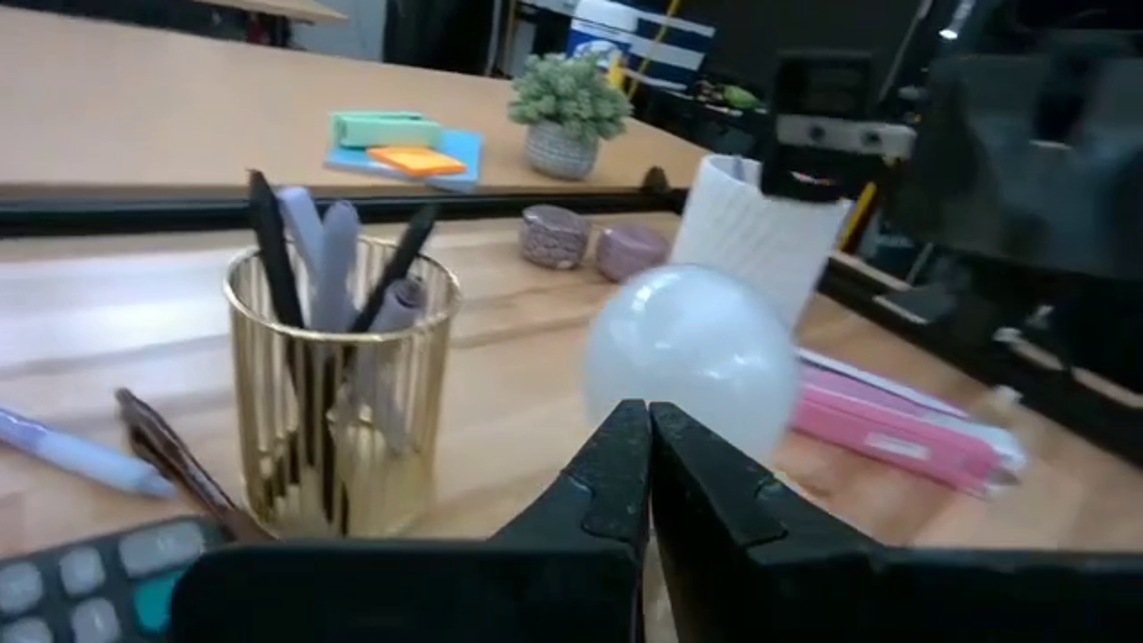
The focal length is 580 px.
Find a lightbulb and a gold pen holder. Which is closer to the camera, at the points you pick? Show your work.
Lightbulb: at (692, 349), depth ≈ 14.0 cm
Gold pen holder: at (334, 438), depth ≈ 20.0 cm
Depths: 14.0 < 20.0
Answer: lightbulb
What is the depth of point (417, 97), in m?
0.97
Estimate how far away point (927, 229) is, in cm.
18.4
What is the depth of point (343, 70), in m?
1.02
